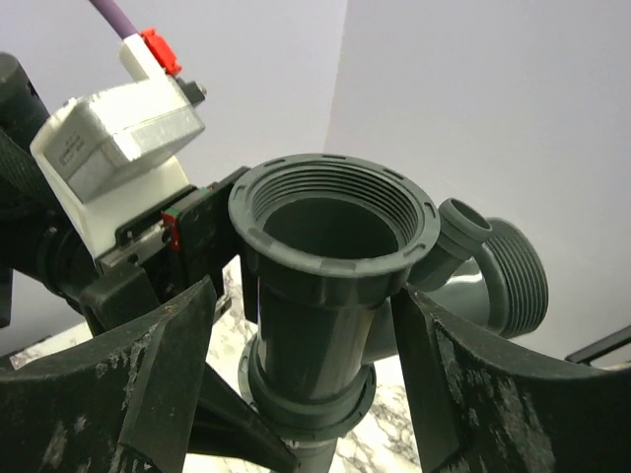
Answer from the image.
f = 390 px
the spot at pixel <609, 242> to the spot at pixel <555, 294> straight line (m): 0.132
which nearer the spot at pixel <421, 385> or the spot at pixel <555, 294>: spot at pixel <421, 385>
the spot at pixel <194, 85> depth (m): 0.159
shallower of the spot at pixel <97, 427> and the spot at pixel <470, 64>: spot at pixel <97, 427>
